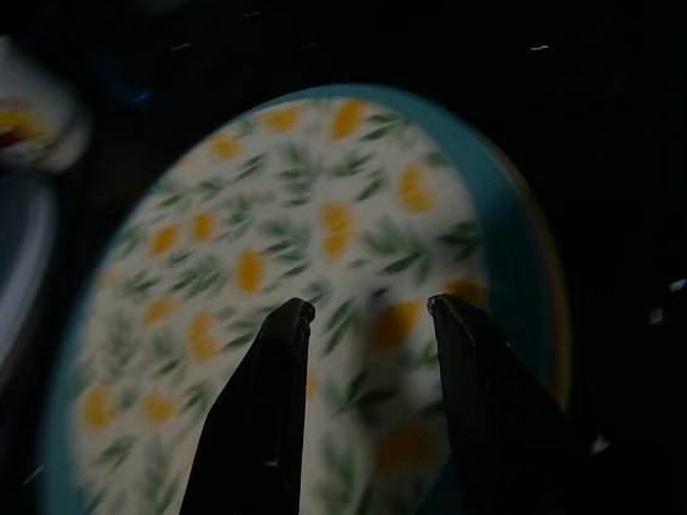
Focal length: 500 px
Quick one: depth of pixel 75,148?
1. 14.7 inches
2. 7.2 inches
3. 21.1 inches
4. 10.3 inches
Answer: 1. 14.7 inches
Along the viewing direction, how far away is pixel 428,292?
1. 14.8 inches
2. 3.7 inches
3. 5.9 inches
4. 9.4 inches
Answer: 3. 5.9 inches
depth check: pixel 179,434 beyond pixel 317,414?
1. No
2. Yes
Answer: 2. Yes
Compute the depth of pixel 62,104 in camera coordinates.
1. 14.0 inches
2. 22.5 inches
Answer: 1. 14.0 inches
